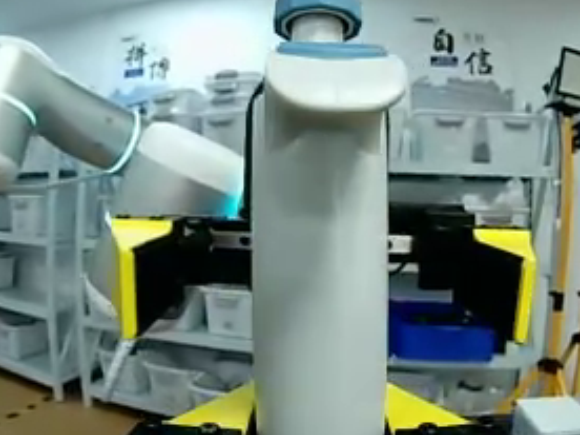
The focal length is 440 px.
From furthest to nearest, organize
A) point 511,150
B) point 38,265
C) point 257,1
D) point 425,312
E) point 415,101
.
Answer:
point 38,265
point 257,1
point 415,101
point 425,312
point 511,150

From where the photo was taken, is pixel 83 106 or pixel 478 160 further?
pixel 478 160

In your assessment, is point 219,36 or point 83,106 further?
point 219,36

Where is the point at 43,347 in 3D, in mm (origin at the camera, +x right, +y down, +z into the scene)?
(-1719, 883, 2632)

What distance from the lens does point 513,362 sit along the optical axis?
1.657 m

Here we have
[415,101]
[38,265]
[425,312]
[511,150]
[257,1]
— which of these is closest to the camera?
[511,150]

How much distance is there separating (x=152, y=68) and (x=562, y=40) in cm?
260.8

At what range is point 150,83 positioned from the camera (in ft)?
8.993

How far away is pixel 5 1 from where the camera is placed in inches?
98.60

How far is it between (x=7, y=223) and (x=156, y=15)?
1.793m

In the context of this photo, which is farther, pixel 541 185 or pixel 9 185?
pixel 541 185

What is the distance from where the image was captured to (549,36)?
7.102ft

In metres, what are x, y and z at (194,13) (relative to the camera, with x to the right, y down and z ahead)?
(-0.654, -1.355, 2.697)

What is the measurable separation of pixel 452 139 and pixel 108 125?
5.132 feet

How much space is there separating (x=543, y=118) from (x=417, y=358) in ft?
3.830

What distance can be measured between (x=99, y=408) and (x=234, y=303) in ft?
3.590

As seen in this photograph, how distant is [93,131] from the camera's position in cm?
56.9

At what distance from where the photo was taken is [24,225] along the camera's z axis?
2.297 meters

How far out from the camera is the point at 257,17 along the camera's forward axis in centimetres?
259.1

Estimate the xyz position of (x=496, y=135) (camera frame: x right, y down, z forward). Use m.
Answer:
(0.892, -0.361, 1.754)

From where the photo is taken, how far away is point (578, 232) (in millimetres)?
2055

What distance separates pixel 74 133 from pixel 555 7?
9.066 feet

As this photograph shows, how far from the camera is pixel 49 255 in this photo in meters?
2.207
